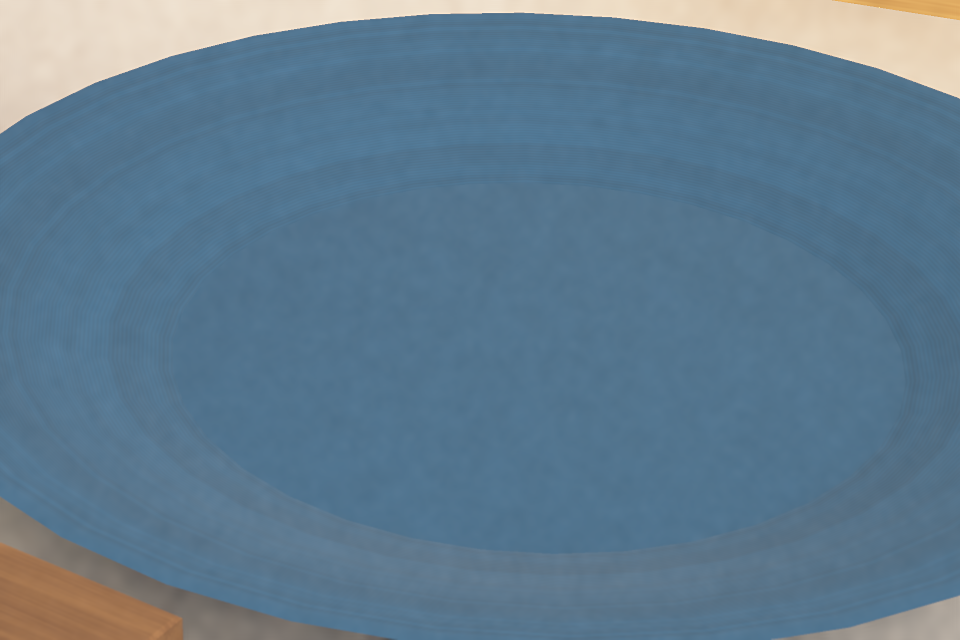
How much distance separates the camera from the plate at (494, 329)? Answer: That's 47.8 cm.
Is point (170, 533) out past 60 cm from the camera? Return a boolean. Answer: False
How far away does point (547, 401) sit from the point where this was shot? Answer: I'd estimate 45.6 cm.
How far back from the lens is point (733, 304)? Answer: About 48.9 cm.
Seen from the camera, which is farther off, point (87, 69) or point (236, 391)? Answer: Looks like point (87, 69).
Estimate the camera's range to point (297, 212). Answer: It's roughly 51.7 cm from the lens.
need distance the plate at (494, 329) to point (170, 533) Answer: Estimated: 10.4 cm.
